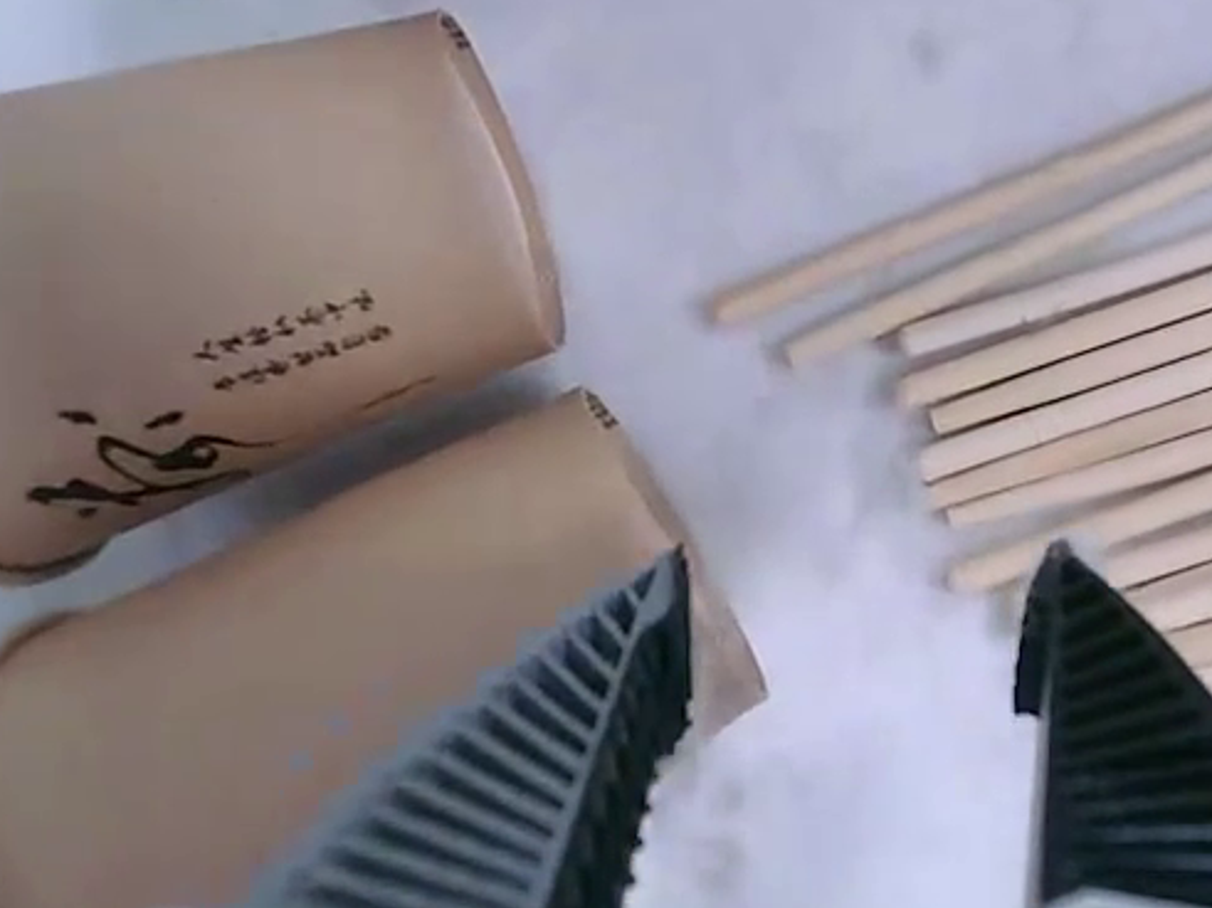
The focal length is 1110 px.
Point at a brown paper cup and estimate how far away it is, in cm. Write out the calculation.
Position in the image: (235, 255)
Opposite edges: (192, 62), (267, 467)
Size in pixels = √((267 − 192)² + (467 − 62)²) = 412 px
Actual size ≈ 6.0 cm
Distance = focal length × actual size ÷ size in pixels = 1110 × 6.0 ÷ 412 = 16.2 cm
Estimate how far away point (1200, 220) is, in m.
0.184
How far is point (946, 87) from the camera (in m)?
0.194
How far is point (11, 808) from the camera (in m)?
0.145
